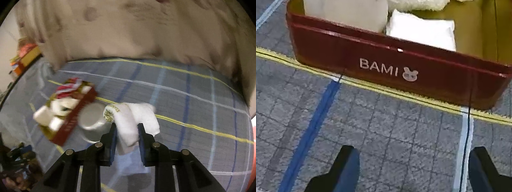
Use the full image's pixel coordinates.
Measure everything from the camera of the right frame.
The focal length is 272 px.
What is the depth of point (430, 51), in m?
0.173
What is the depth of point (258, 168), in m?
0.150
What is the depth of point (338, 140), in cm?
17.4
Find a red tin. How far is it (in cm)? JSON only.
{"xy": [400, 68], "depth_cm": 19.0}
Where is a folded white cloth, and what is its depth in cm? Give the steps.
Location: (423, 29)
Endpoints: (389, 22), (454, 36)
Size in the image = sqrt((454 - 389)^2 + (36 - 22)^2) = 66 px
True size: about 5.7 cm
Depth = focal length * true size / size in the image = 272 * 5.7 / 66 = 23.5 cm
